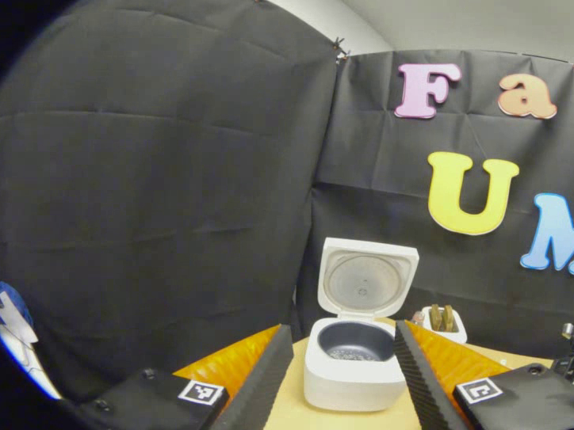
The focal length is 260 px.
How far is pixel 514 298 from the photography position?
24.11 inches

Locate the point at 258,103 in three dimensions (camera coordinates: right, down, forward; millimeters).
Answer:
(-134, -504, 928)

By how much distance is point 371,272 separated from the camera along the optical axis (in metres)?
0.627

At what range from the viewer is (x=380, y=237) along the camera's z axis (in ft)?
3.332

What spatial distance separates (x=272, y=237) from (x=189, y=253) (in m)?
0.380

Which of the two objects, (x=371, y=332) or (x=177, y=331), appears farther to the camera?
(x=177, y=331)

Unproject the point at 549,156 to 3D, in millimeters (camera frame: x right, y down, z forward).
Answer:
(937, -256, 519)

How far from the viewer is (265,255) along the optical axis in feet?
3.479

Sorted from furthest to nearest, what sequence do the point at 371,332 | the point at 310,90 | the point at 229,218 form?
the point at 310,90
the point at 229,218
the point at 371,332

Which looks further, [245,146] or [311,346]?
[245,146]

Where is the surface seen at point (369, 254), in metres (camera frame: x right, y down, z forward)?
(0.205, 0.115, 0.603)

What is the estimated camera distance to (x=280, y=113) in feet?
3.323

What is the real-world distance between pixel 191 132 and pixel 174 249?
0.433m

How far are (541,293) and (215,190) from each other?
129.3 cm

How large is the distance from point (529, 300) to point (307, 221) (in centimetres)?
108.0

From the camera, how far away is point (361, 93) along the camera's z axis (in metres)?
1.118

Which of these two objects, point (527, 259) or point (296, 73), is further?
point (296, 73)

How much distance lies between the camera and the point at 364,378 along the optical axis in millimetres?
388

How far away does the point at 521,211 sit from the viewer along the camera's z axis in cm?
61.6

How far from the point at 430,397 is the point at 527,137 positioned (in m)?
1.072

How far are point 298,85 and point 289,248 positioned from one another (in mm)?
871

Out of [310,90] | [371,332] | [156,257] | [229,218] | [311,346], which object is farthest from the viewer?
[310,90]

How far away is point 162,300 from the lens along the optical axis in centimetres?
74.7
